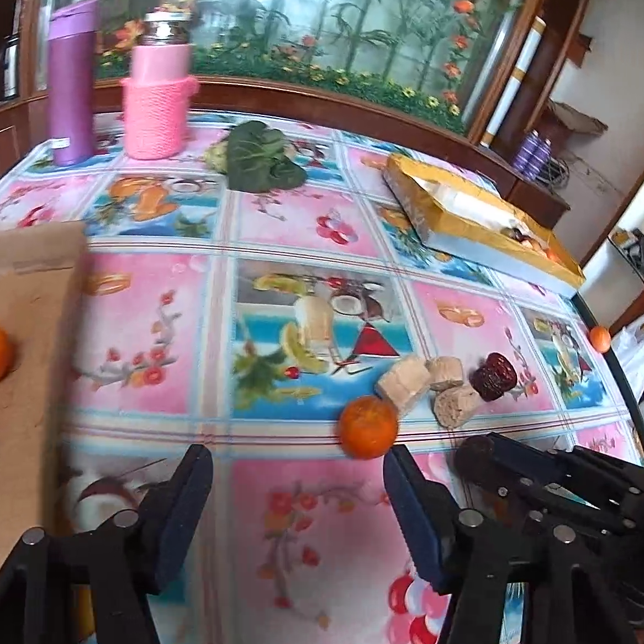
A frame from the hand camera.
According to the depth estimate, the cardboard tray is 7 in from the camera.
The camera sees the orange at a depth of 6 in.
